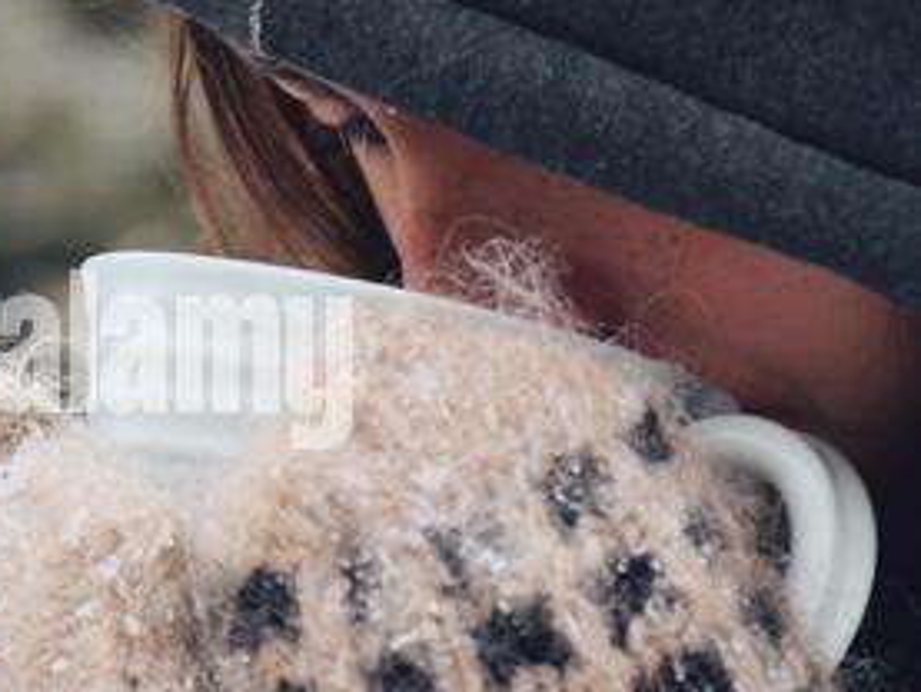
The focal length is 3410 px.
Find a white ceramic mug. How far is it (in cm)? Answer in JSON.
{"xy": [247, 367], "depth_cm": 54.2}
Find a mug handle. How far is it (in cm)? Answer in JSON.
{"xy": [812, 523], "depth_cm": 53.3}
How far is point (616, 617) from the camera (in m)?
0.514
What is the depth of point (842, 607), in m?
0.534
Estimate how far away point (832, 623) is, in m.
0.534
